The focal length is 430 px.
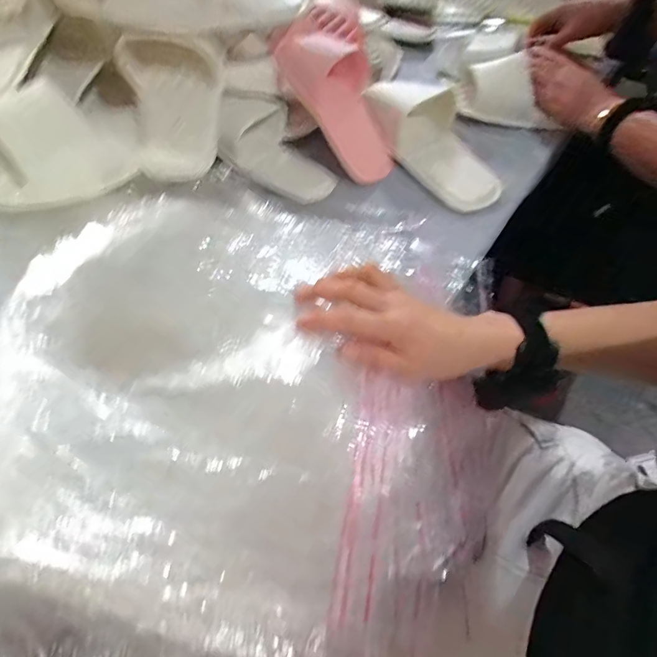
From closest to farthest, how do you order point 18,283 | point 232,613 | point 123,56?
point 232,613, point 18,283, point 123,56

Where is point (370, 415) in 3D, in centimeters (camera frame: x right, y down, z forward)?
(3.4, 7.1, 35.5)

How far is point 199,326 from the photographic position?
0.369 metres

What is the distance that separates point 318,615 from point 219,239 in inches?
12.13

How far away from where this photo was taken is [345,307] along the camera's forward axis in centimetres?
39.6

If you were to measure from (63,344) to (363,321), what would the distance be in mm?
238

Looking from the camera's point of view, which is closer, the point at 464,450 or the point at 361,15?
the point at 464,450

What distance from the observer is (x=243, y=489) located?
303mm

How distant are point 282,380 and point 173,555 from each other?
5.56 inches

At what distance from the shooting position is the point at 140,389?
12.86 inches

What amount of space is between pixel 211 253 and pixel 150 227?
6.0 cm

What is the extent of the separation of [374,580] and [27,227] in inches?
15.30

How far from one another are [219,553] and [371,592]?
0.102 m

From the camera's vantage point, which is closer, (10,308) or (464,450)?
(10,308)

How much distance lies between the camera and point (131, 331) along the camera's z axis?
34.9 centimetres

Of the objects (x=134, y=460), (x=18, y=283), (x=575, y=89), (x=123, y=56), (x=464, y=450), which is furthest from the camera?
(x=575, y=89)

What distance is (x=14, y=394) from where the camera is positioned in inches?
11.44

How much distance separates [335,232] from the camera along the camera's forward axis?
458 mm

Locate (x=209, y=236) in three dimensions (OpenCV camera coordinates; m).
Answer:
(-0.110, -0.085, 0.402)

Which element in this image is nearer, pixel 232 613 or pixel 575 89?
pixel 232 613

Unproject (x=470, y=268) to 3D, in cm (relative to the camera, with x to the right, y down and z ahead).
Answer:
(16.0, -6.8, 49.2)

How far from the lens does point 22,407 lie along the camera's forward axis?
0.288 m

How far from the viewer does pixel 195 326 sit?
0.368 m
